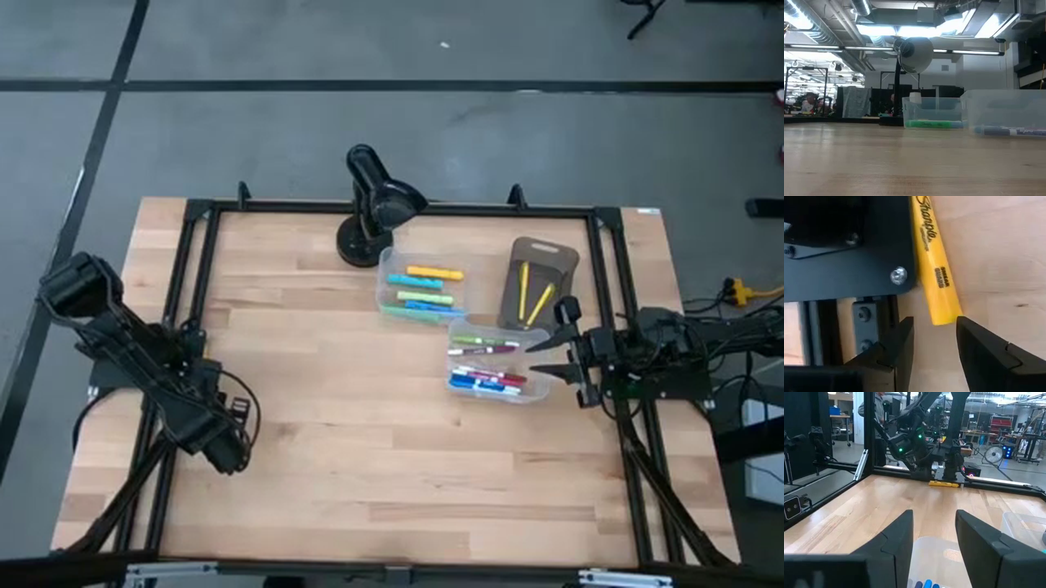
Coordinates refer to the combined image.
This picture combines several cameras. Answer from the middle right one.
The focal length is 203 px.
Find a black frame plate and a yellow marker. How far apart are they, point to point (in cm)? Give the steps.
Black frame plate: at (846, 272), depth ≈ 12.9 cm
Yellow marker: at (934, 256), depth ≈ 12.1 cm
Difference across the image ≈ 5.6 cm
Depth difference = 12.9 - 12.1 = 0.8 cm
Straight-line distance = √(difference across the image² + depth difference²) = √(5.6² + 0.8²) = 5.7 cm
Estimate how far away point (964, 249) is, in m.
0.132
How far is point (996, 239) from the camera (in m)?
0.125
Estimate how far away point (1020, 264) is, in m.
0.120
